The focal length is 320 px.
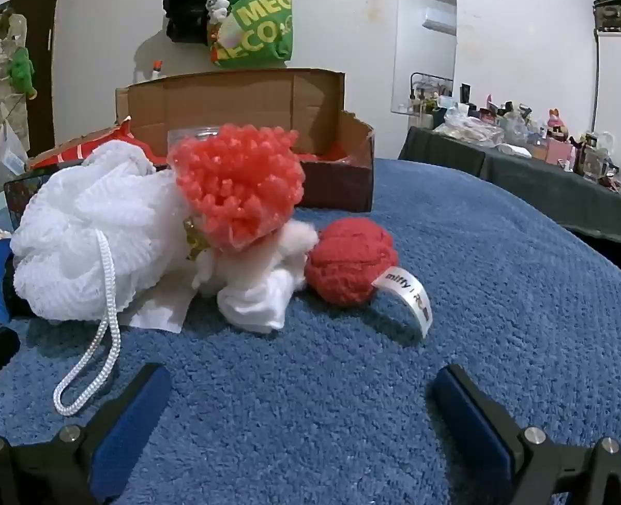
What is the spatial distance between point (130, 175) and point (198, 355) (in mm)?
83

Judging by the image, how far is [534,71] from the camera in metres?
1.129

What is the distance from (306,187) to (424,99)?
1.256 meters

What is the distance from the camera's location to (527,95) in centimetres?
119.7

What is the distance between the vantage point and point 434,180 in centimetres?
40.9

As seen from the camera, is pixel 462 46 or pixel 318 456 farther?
pixel 462 46

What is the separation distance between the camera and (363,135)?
0.254 m

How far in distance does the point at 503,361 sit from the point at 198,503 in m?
0.126

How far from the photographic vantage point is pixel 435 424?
0.087 metres

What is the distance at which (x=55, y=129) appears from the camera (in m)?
1.205

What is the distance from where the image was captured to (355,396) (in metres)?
0.098

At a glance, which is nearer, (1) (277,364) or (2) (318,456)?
(2) (318,456)

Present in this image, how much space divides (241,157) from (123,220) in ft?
0.173

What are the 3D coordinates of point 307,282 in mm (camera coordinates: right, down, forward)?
(-1, 14, 149)

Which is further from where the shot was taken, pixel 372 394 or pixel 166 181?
pixel 166 181

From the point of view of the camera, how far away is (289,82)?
0.431 metres

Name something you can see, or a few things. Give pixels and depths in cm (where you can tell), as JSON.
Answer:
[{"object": "white label", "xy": [407, 292], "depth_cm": 12.2}, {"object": "coral-red mesh pouf", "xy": [240, 181]}]

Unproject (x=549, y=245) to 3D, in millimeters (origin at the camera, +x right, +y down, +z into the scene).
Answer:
(222, -11, 233)
